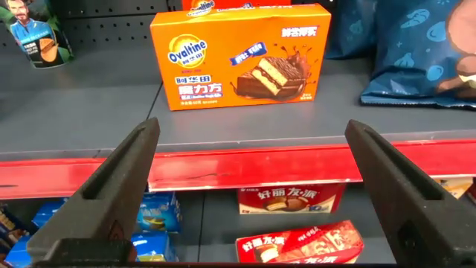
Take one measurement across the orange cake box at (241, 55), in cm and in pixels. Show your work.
True span ≈ 17.7 cm
Opposite edges: (158, 62), (323, 50)
Apparent span = √((323 − 158)² + (62 − 50)²) = 165 px
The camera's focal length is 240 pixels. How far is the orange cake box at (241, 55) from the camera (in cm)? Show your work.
Distance from the camera = focal length × true span ÷ apparent span = 240 × 17.7 ÷ 165 = 25.7 cm
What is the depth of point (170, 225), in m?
0.593
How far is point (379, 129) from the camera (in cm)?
25.4
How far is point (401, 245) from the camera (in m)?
0.080
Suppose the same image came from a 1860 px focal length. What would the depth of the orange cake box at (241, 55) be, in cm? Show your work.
Distance from the camera = focal length × true span ÷ apparent span = 1860 × 17.7 ÷ 165 = 199.5 cm
